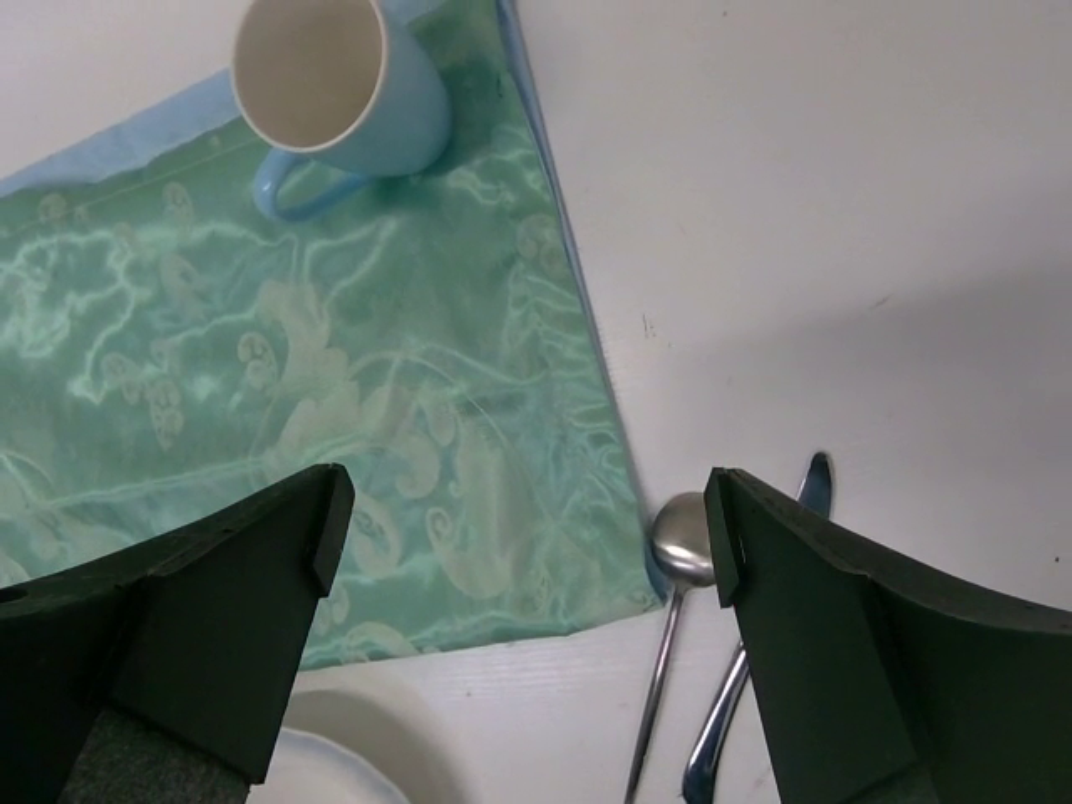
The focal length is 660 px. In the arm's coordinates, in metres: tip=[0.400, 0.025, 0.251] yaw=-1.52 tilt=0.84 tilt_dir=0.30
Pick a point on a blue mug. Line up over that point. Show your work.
Blue mug: at (337, 84)
Going straight down, the gripper lands at: (656, 407)
Gap right in the image ≈ -0.162 m
Gap up in the image ≈ 0.173 m
Image right, in the arm's axes = (cos(yaw), sin(yaw)) = (cos(-1.52), sin(-1.52)) = (0.051, -0.999)
Image up, in the arm's axes = (-sin(yaw), cos(yaw)) = (0.999, 0.051)
Move = gap right × image right + gap up × image up = -0.162 × (0.051, -0.999) + 0.173 × (0.999, 0.051) = (0.165, 0.171) m
Goal = tip + move = (0.400, 0.025) + (0.165, 0.171) = (0.565, 0.196) m
Length of the move = √(0.165² + 0.171²) = 0.238 m
Lined up already (within 0.02 m)? 0.238 ≥ 0.02, so no
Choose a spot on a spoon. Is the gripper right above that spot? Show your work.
Spoon: at (679, 535)
Going straight down, the gripper lands at: (656, 407)
Gap right in the image ≈ 0.014 m
Gap up in the image ≈ -0.072 m
Image right, in the arm's axes = (cos(yaw), sin(yaw)) = (cos(-1.52), sin(-1.52)) = (0.051, -0.999)
Image up, in the arm's axes = (-sin(yaw), cos(yaw)) = (0.999, 0.051)
Move = gap right × image right + gap up × image up = 0.014 × (0.051, -0.999) + (-0.072) × (0.999, 0.051) = (-0.071, -0.018) m
Goal = tip + move = (0.400, 0.025) + (-0.071, -0.018) = (0.329, 0.007) m
Length of the move = √((-0.071)² + (-0.018)²) = 0.073 m
Lined up (within 0.02 m)? 0.073 ≥ 0.02, so no
